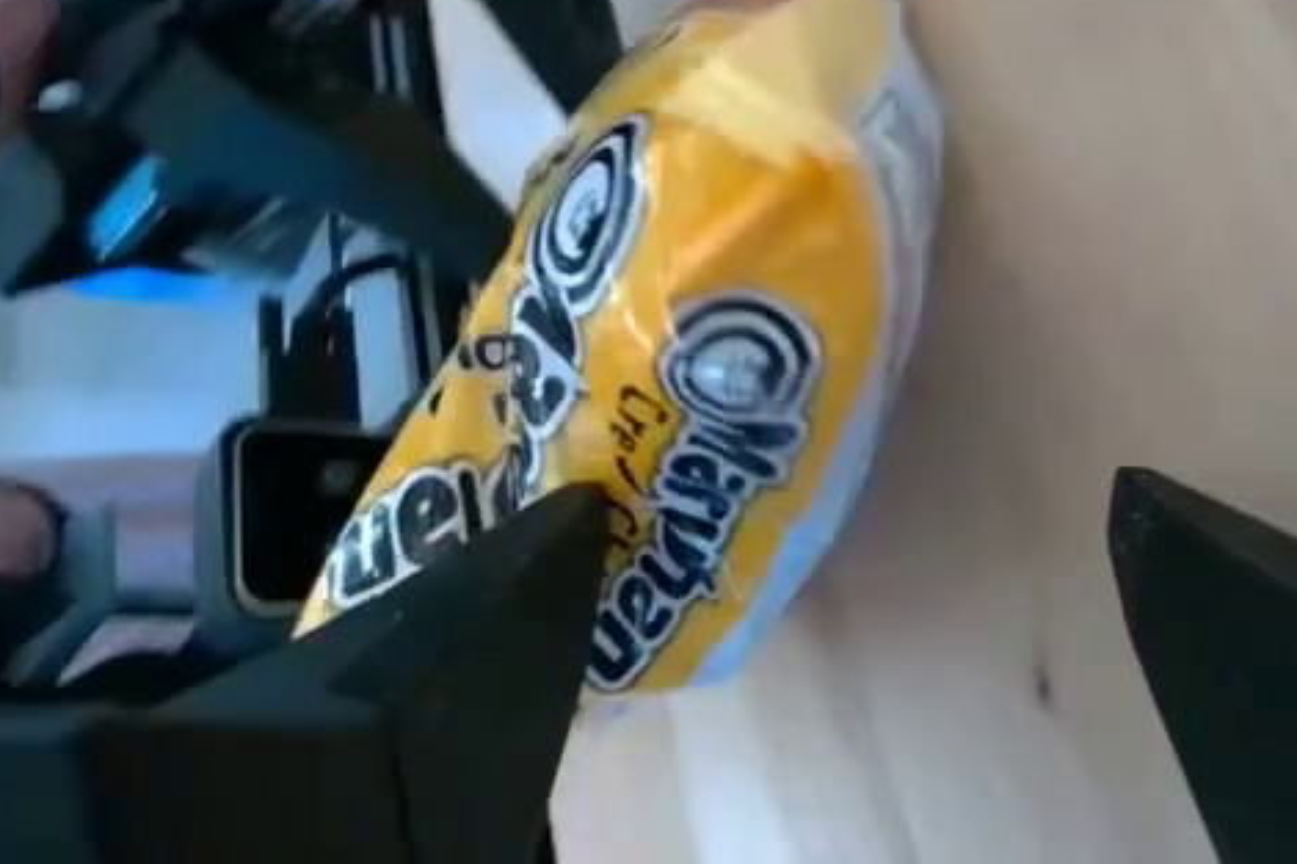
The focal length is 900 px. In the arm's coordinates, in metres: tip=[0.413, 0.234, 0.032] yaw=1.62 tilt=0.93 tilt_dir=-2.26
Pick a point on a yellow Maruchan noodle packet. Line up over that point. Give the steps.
Yellow Maruchan noodle packet: at (671, 371)
Going straight down, the gripper lands at: (855, 516)
Offset right in the picture ≈ -0.007 m
Offset up in the picture ≈ 0.015 m
Picture right, in the arm's axes = (cos(yaw), sin(yaw)) = (cos(1.62), sin(1.62)) = (-0.049, 0.999)
Picture up, in the arm's axes = (-sin(yaw), cos(yaw)) = (-0.999, -0.049)
Move = offset right × picture right + offset up × picture up = -0.007 × (-0.049, 0.999) + 0.015 × (-0.999, -0.049) = (-0.015, -0.008) m
New position = tip + move = (0.413, 0.234) + (-0.015, -0.008) = (0.398, 0.226) m
Distance to move = √((-0.015)² + (-0.008)²) = 0.017 m
Lined up already (within 0.02 m)? 0.017 < 0.02, so yes
